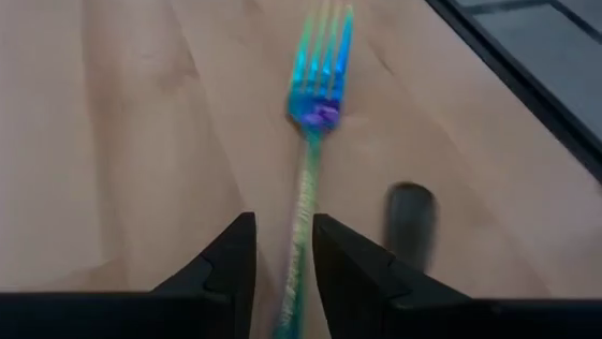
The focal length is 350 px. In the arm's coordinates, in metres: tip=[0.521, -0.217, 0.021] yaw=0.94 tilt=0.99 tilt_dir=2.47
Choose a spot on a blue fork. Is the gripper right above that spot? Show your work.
Blue fork: pixel (319, 74)
Where the gripper would land: (287, 254)
Gap right in the image ≈ 0.016 m
Gap up in the image ≈ 0.081 m
Image right, in the arm's axes = (cos(yaw), sin(yaw)) = (cos(0.94), sin(0.94)) = (0.590, 0.808)
Image up, in the arm's axes = (-sin(yaw), cos(yaw)) = (-0.808, 0.590)
Move = gap right · image right + gap up · image up = 0.016 · (0.590, 0.808) + 0.081 · (-0.808, 0.590) = (-0.056, 0.061) m
Goal = tip + move = (0.521, -0.217) + (-0.056, 0.061) = (0.465, -0.156) m
Distance to move = √((-0.056)² + 0.061²) = 0.083 m
Lined up (within 0.02 m)? 0.083 ≥ 0.02, so no
